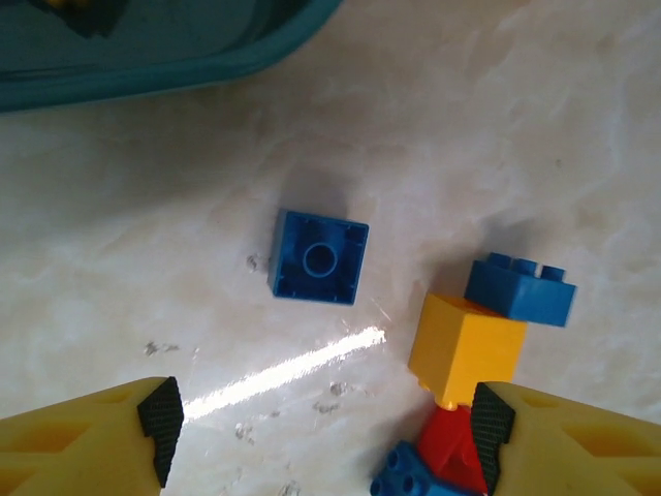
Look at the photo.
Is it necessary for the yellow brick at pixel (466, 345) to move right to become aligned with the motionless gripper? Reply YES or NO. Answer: NO
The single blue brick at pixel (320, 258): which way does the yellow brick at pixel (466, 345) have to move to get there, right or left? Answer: left
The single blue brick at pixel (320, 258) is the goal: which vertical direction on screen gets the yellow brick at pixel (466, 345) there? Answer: up
